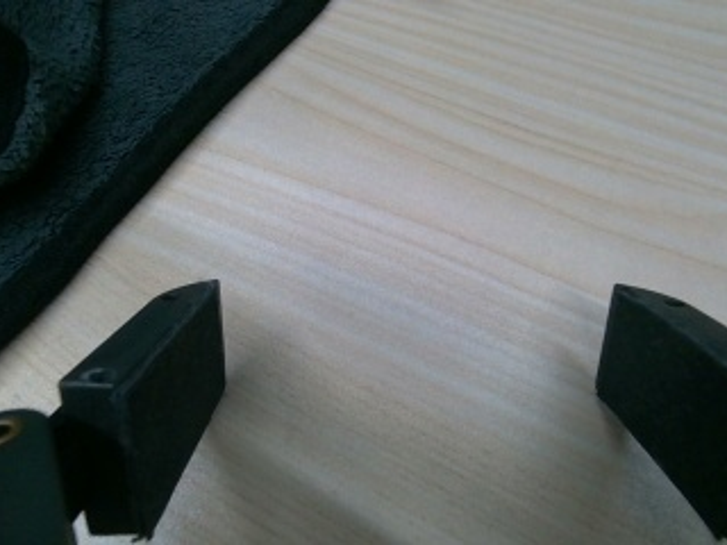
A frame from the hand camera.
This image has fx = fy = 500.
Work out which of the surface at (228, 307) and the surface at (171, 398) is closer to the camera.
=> The surface at (171, 398), I think.
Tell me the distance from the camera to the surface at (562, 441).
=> Close to 0.10 meters.
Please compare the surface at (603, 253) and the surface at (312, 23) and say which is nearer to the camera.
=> Closer: the surface at (603, 253)
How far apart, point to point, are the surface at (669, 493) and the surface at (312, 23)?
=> Close to 0.16 meters.
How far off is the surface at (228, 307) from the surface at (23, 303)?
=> Around 0.05 meters, point to point.
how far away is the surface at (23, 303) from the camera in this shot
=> Somewhere near 0.11 meters.
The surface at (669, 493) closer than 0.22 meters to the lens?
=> Yes.
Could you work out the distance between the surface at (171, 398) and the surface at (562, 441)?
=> Around 0.07 meters, point to point.
